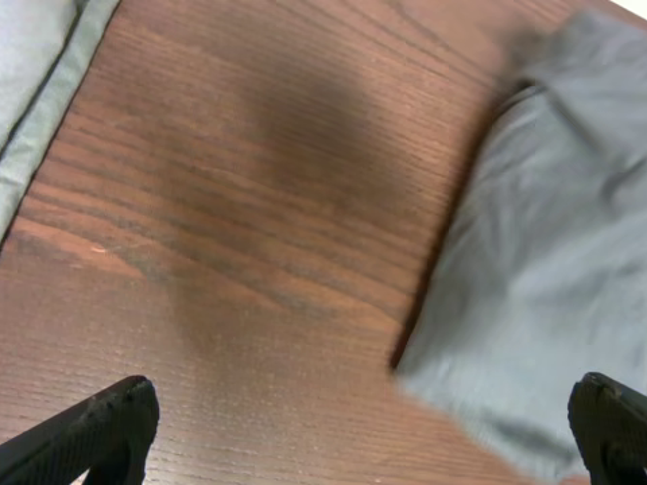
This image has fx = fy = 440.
The gripper's remaining advance to be level with the fabric near (14,46) is 16.7 centimeters.
In the plane perpendicular to the gripper's axis, the tool must move to align with the fabric near (14,46) by 17.6 centimeters left and 6.5 centimeters up.
The horizontal offset in the image from the tool tip to the grey cloth near (615,267) is 18.4 centimeters right.
The distance from the camera to the grey cloth near (615,267) is 32.3 centimeters.
